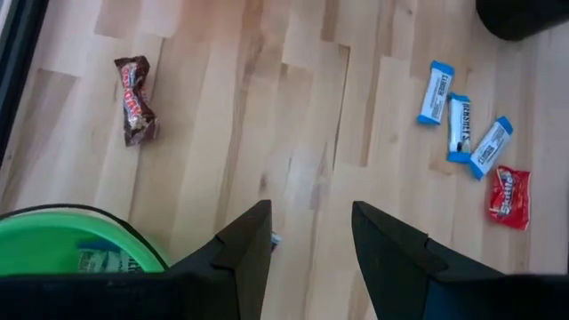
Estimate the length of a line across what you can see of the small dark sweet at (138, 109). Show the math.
True size ≈ 9.1 cm
Opposite edges: (132, 58), (143, 140)
Size in the image = √((143 − 132)² + (140 − 58)²) = 83 px
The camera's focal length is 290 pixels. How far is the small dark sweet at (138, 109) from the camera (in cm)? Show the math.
Distance = focal length × true size / size in the image = 290 × 9.1 / 83 = 31.8 cm
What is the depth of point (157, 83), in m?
0.335
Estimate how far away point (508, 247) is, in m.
0.392
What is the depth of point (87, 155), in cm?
31.5
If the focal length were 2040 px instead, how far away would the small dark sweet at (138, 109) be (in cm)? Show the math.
Distance = focal length × true size / size in the image = 2040 × 9.1 / 83 = 223.7 cm
